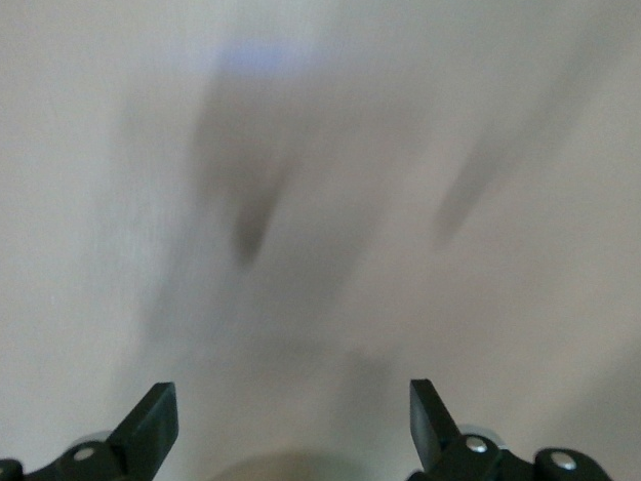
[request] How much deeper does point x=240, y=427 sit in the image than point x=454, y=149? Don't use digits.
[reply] six centimetres
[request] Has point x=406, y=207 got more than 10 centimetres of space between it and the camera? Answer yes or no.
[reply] yes
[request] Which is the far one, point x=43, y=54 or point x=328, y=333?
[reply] point x=328, y=333
